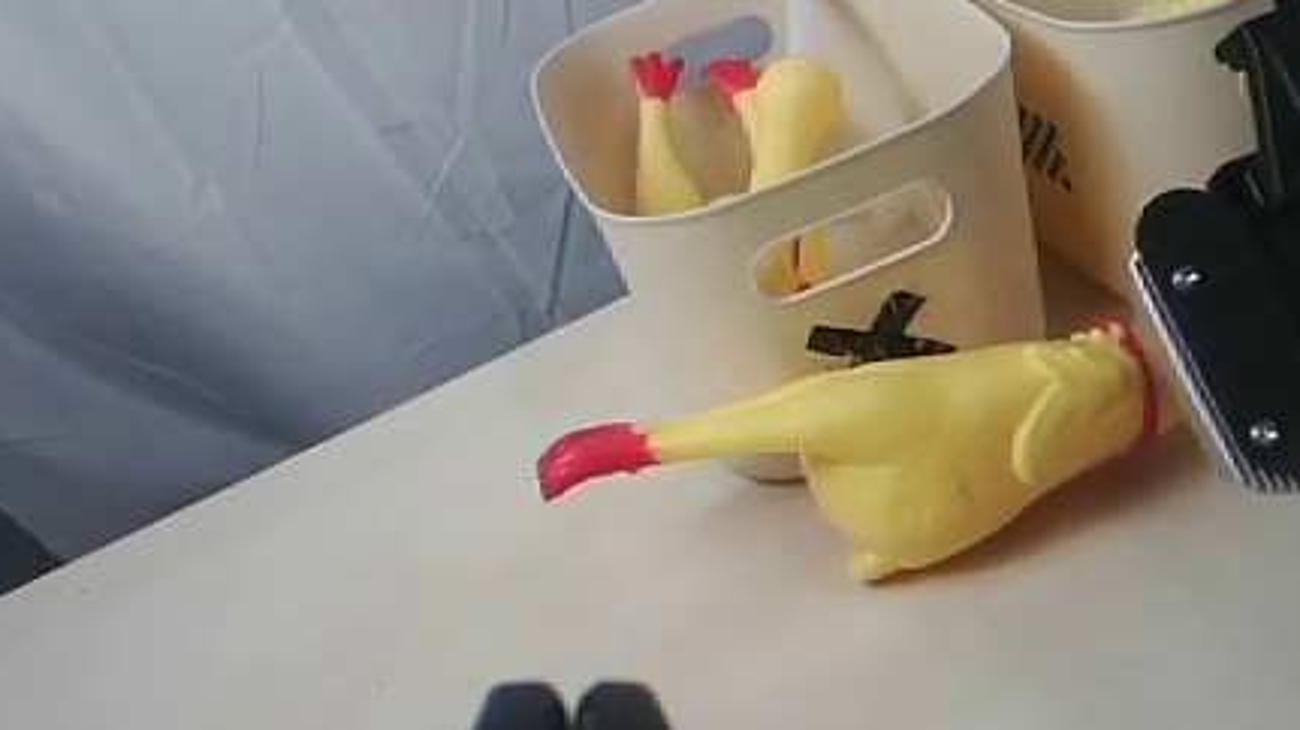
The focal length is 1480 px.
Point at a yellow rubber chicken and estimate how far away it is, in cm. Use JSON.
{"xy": [930, 450], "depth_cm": 52.4}
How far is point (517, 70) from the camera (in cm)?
89.7
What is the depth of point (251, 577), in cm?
72.7
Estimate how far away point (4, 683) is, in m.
0.730
